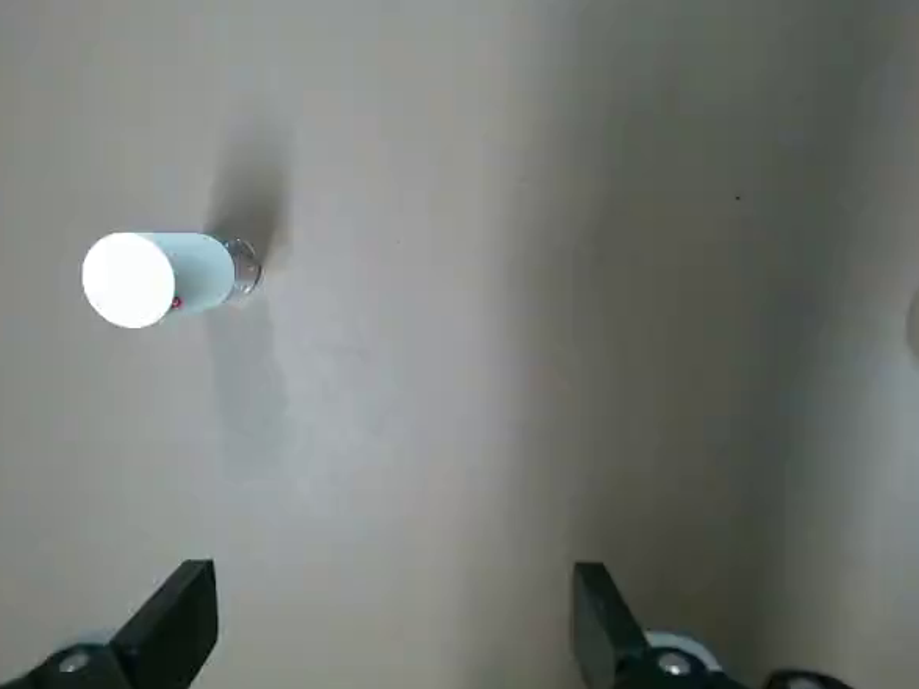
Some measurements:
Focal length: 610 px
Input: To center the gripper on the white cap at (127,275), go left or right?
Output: In this image, the white cap at (127,275) sits on the gripper's left.
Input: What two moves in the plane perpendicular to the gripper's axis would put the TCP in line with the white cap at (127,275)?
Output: To center the white cap at (127,275) on the tool axis, the gripper moves 18.7 cm left and 8.4 cm up.
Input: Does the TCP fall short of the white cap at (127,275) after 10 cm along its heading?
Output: yes
